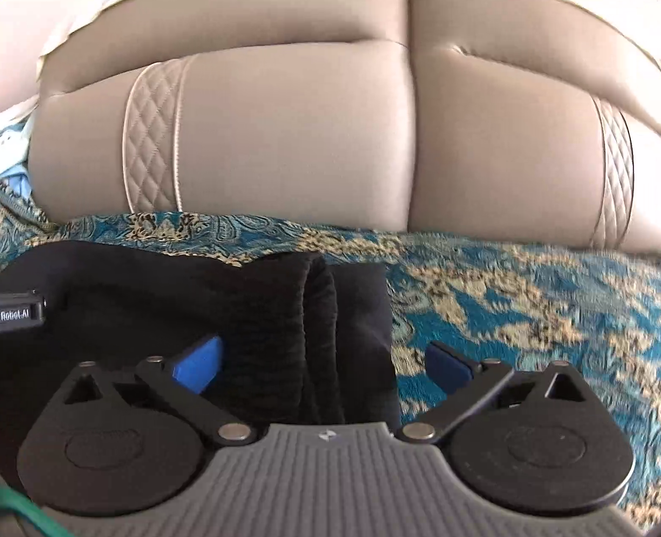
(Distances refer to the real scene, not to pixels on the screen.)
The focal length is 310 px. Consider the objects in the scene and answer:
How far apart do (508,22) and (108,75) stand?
0.627 meters

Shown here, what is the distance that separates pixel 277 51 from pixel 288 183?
0.586 feet

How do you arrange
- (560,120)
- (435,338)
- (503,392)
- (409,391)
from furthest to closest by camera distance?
(560,120)
(435,338)
(409,391)
(503,392)

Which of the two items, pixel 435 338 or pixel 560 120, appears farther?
pixel 560 120

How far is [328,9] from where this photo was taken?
322mm

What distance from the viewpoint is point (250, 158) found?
1.147 ft

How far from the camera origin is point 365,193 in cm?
37.2

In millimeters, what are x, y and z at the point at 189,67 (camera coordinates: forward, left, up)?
(323, 185, 262)

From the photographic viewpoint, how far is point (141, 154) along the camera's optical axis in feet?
1.119

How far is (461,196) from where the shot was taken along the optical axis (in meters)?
0.372

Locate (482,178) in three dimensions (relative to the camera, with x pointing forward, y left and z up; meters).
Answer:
(0.358, -0.193, 0.114)

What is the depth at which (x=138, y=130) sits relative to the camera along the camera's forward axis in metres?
0.332

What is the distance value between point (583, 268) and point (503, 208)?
0.437ft

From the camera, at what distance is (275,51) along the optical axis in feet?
1.082

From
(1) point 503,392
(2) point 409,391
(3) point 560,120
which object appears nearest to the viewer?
(1) point 503,392

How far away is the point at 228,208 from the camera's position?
1.212 ft

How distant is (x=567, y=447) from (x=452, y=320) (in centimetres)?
17.0

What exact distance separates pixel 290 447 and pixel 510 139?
16.63 inches

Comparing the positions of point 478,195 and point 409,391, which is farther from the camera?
point 478,195

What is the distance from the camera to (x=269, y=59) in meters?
0.327

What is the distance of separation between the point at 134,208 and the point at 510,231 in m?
0.512

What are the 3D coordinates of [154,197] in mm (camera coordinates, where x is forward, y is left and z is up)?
(363, 231, 92)

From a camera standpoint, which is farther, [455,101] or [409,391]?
[455,101]
